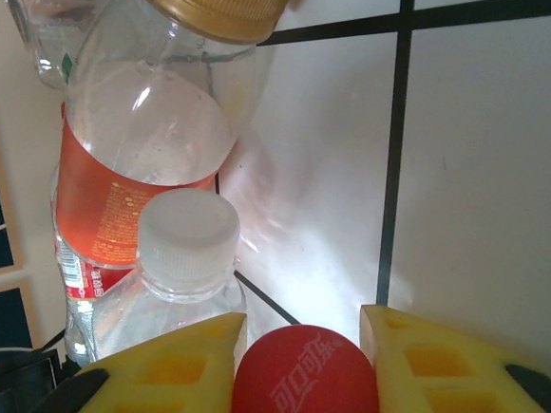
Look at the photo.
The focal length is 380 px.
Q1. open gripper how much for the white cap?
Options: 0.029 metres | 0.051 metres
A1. 0.029 metres

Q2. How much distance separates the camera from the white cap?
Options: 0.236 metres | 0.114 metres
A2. 0.114 metres

